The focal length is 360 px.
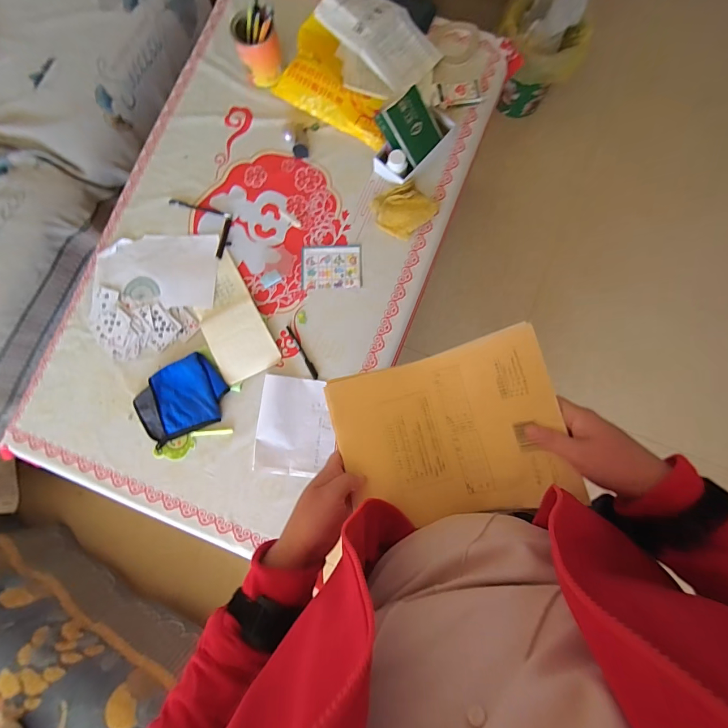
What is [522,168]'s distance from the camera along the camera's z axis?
50.66 inches

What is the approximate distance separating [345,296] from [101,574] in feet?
3.66

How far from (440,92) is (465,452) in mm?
832

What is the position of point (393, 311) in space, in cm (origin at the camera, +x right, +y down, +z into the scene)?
(6.5, -11.7, 81.0)

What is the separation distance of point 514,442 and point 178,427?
0.69 meters

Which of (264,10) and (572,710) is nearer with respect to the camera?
(572,710)

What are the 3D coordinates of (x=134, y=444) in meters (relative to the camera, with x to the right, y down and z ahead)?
(-0.498, 0.174, 0.791)

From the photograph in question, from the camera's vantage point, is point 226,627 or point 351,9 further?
point 351,9

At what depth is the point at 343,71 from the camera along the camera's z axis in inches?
31.94

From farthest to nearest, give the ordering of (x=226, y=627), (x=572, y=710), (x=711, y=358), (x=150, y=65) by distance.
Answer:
1. (x=711, y=358)
2. (x=150, y=65)
3. (x=226, y=627)
4. (x=572, y=710)

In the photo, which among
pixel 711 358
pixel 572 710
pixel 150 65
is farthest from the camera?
pixel 711 358

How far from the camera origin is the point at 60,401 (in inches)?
32.09

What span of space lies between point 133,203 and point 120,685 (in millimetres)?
1149

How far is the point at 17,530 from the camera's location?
3.615 ft

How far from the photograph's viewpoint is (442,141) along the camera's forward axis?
2.627ft

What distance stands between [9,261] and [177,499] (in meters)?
0.81

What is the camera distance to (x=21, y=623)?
89.6 cm

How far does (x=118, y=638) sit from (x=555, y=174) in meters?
1.89

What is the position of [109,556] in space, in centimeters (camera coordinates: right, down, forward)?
(-80.2, 60.6, 115.0)

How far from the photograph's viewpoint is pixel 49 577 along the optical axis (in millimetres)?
1016

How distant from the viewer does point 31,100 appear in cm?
102.5

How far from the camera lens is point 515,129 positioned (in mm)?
1293
